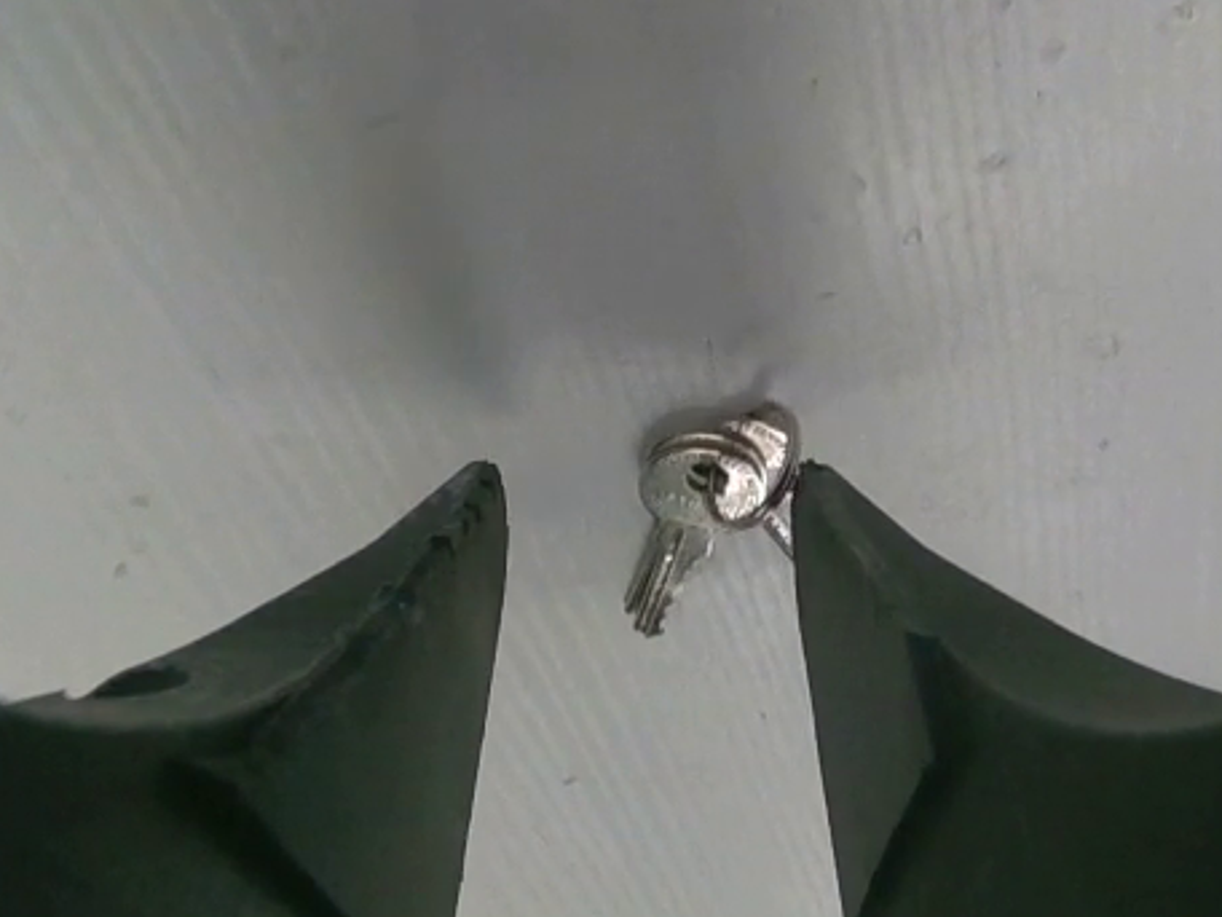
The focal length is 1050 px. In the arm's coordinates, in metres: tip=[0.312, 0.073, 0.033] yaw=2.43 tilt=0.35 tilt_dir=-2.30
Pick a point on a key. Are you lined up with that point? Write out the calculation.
Key: at (700, 475)
Spot straight below the gripper: (650, 423)
Gap right in the image: about 0.007 m
Gap up in the image: about -0.007 m
Image right, in the arm's axes = (cos(yaw), sin(yaw)) = (cos(2.43), sin(2.43)) = (-0.757, 0.653)
Image up, in the arm's axes = (-sin(yaw), cos(yaw)) = (-0.653, -0.757)
Move = gap right * image right + gap up * image up = 0.007 * (-0.757, 0.653) + (-0.007) * (-0.653, -0.757) = (-0.001, 0.010) m
New position = tip + move = (0.312, 0.073) + (-0.001, 0.010) = (0.311, 0.083) m
Distance to move = sqrt((-0.001)^2 + 0.010^2) = 0.010 m
Lined up (within 0.02 m)? 0.010 < 0.02, so yes
